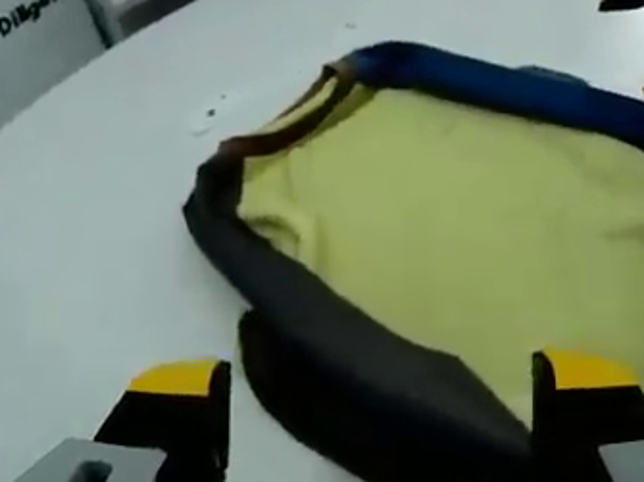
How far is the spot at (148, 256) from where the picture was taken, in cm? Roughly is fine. 30cm.
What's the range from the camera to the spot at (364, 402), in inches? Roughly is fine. 6in.
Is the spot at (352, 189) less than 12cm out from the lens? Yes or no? No.
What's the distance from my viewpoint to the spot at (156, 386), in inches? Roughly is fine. 4in.
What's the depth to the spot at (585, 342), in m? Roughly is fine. 0.17m.
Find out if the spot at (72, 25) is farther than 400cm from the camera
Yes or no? No.
